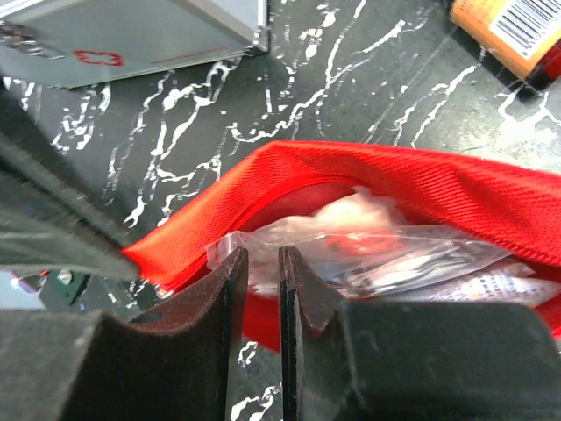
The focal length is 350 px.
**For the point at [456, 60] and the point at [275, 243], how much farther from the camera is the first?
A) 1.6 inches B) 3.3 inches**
A)

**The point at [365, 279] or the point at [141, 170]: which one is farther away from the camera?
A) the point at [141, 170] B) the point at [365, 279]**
A)

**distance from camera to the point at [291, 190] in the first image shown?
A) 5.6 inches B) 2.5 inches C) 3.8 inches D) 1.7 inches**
A)

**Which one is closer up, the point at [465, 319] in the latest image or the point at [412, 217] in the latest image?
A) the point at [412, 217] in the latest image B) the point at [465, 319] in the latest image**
B)

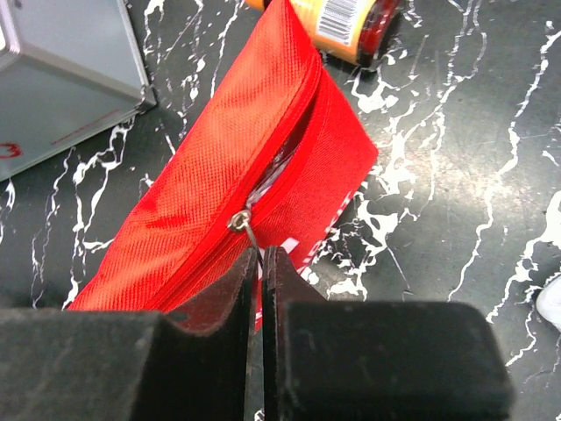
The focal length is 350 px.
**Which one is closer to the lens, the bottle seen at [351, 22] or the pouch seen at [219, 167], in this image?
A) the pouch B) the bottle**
A)

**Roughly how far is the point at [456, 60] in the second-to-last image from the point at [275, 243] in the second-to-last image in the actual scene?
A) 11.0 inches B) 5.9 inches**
B)

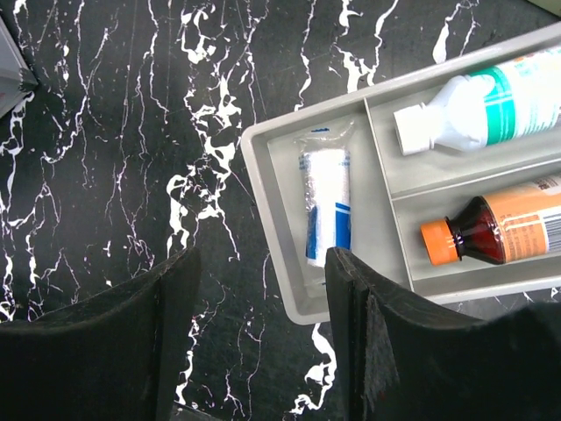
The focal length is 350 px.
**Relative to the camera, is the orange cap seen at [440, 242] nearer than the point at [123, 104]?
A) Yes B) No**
A)

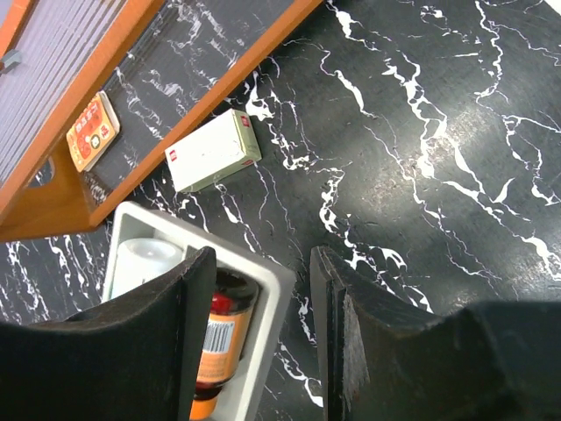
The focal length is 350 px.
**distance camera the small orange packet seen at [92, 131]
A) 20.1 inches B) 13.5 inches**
A)

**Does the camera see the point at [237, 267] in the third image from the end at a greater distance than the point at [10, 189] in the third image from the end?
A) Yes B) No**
B)

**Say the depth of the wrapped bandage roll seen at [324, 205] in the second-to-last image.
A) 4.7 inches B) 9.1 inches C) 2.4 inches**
B)

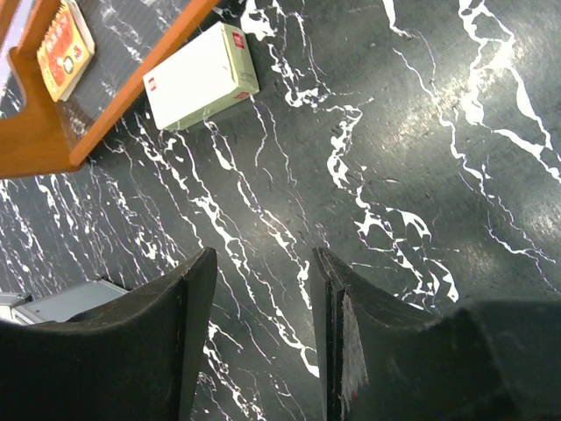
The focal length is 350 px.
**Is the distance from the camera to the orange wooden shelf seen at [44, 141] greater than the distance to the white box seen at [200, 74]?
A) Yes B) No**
A)

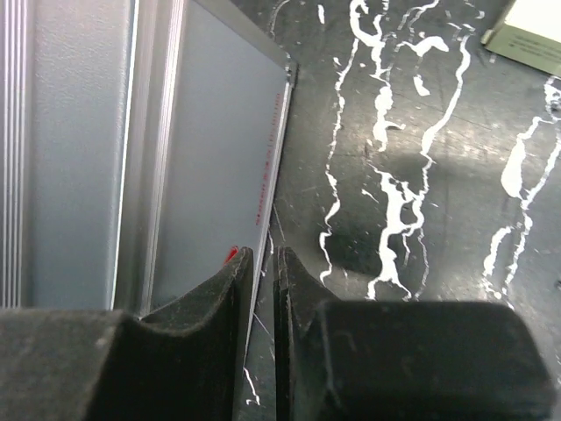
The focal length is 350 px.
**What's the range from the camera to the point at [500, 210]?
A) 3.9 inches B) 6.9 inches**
B)

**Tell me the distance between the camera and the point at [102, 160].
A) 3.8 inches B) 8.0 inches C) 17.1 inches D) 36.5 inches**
A)

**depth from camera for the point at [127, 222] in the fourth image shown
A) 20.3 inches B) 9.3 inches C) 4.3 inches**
B)

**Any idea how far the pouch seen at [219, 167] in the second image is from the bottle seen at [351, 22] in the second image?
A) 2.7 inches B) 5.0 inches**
B)

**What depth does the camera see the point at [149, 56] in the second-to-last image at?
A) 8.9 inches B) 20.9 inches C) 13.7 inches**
C)

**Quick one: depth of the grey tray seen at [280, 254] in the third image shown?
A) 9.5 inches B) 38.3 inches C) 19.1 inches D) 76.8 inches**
A)

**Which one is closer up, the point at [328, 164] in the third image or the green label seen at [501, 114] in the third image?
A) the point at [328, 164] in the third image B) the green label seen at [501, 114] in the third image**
B)

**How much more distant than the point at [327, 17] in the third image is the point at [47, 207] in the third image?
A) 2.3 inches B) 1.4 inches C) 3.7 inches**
C)

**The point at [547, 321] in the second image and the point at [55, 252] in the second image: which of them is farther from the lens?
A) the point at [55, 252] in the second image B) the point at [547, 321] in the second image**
A)

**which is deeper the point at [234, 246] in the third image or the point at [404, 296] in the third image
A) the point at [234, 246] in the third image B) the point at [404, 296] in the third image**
A)

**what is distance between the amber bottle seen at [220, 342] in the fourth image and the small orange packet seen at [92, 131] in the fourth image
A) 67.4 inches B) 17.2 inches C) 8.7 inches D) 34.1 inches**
B)

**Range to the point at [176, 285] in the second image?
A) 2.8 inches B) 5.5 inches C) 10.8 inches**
B)

